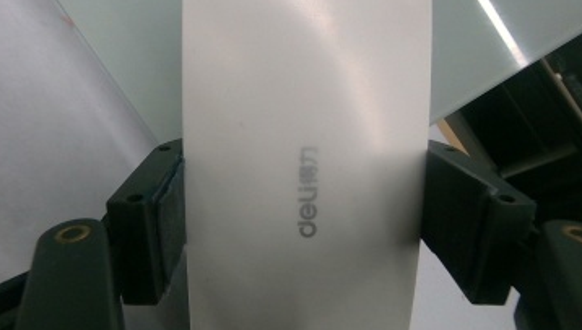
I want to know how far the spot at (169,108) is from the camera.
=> 14.1 centimetres
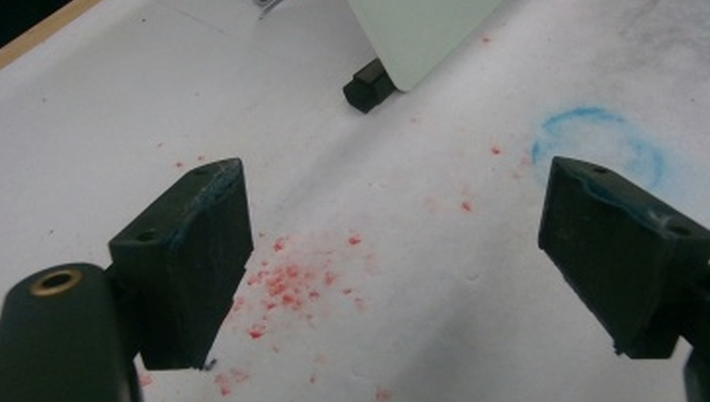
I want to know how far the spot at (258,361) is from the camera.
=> 14.9 centimetres
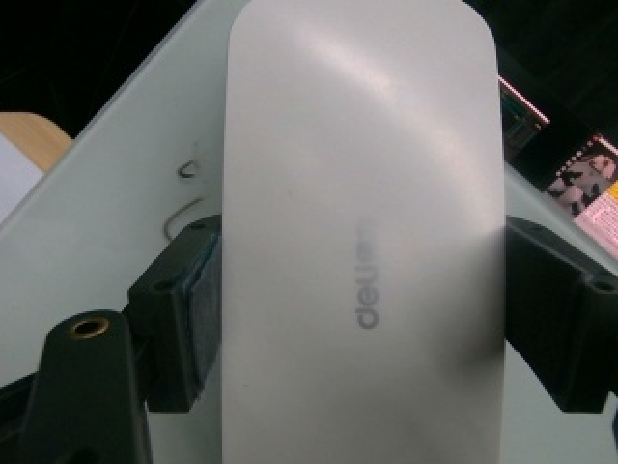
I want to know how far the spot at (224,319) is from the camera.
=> 9.1 centimetres
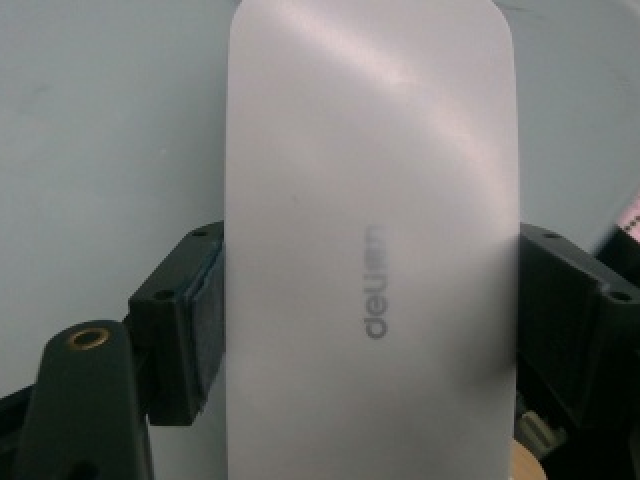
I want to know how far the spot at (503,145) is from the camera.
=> 9.2 centimetres
